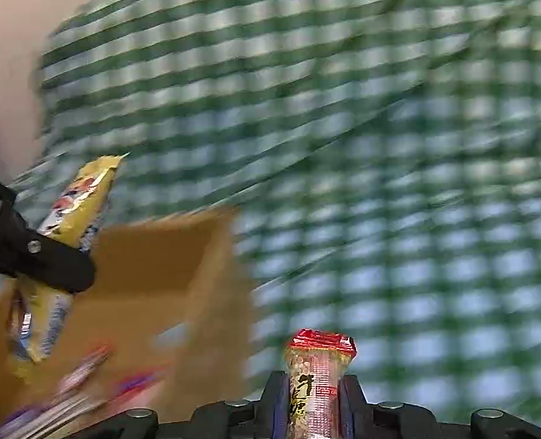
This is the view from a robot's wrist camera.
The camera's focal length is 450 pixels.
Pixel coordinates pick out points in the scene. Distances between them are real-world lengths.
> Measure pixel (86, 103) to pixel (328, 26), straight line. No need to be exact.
About 0.45 m, straight-line.
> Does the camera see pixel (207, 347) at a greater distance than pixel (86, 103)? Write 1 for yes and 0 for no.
0
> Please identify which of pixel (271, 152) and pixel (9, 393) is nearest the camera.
Going with pixel (9, 393).
